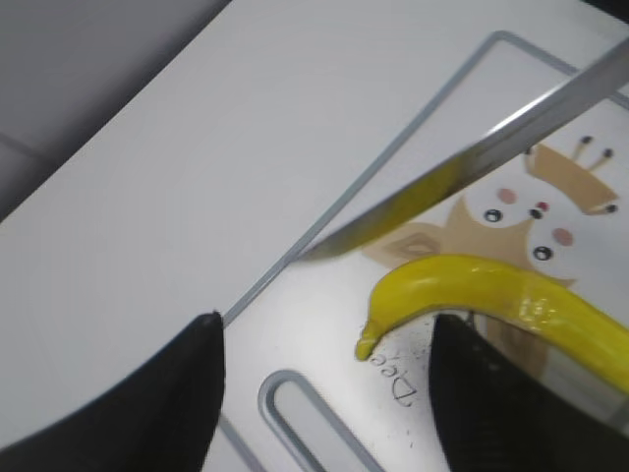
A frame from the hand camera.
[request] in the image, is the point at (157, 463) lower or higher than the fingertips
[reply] Lower.
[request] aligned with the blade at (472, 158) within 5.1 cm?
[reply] Nope
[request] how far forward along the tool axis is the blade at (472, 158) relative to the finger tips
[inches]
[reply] 9.6 in.
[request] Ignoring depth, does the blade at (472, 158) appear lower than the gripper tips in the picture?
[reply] Nope.
